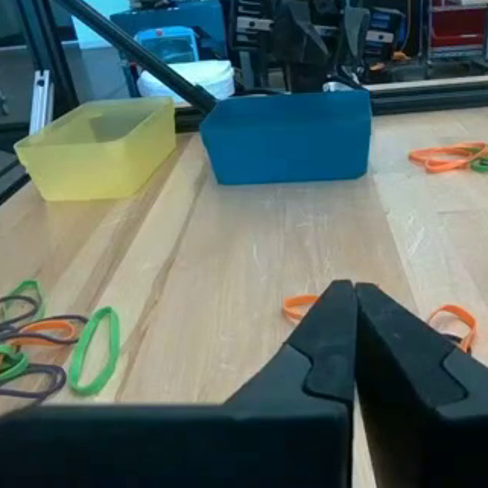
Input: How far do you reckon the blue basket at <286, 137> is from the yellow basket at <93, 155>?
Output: approximately 20.4 cm
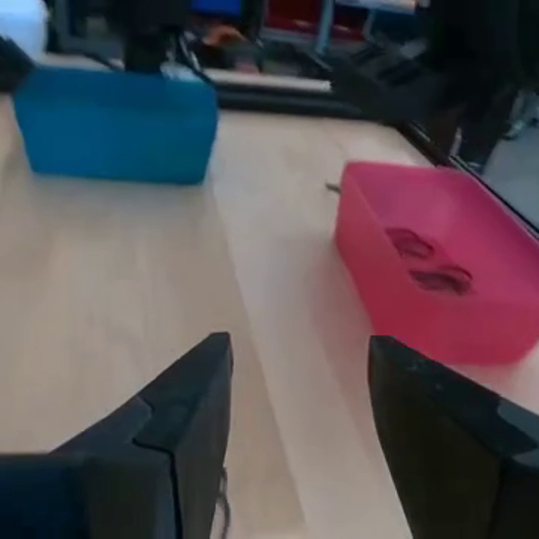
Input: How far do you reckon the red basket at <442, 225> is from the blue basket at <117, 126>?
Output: approximately 31.7 cm
